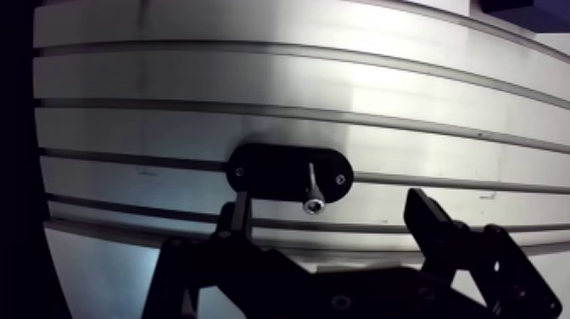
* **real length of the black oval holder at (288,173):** 105 mm
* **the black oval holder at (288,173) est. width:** 44 mm
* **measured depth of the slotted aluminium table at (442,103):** 251 mm
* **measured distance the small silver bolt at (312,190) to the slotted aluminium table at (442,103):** 140 mm
